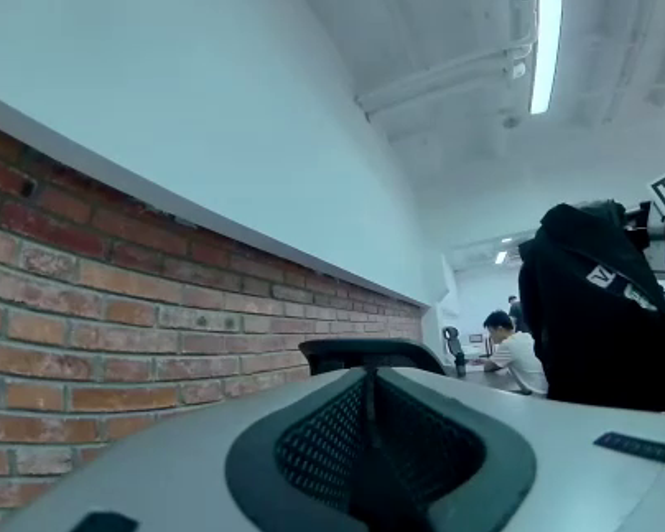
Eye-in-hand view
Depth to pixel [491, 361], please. 161.1 cm
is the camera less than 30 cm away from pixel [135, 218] No
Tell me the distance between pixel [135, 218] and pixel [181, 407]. 43.6 cm
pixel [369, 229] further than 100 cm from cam Yes
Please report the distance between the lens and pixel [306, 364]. 92.2 cm
